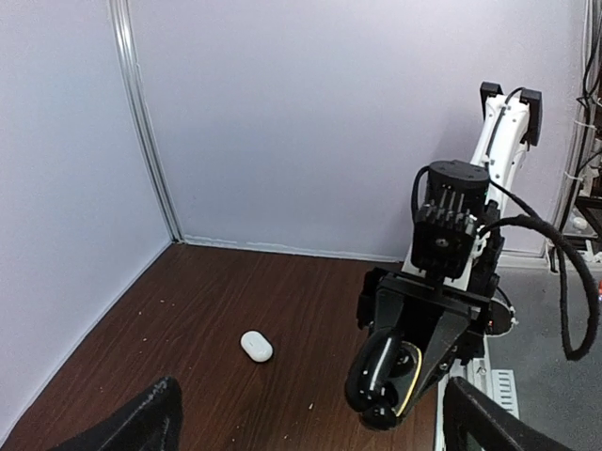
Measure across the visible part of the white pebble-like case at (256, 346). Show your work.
Real span ≈ 4.5 cm
Endpoints: (247, 356), (266, 337)
Apparent span = √((266 - 247)² + (356 - 337)²) = 27 px
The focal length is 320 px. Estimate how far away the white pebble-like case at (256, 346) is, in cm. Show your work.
Depth = focal length × real span / apparent span = 320 × 4.5 / 27 = 53.3 cm
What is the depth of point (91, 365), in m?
0.496
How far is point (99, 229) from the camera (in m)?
0.637
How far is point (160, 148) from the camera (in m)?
0.769
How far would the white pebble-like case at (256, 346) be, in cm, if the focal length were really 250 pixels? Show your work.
Depth = focal length × real span / apparent span = 250 × 4.5 / 27 = 41.7 cm
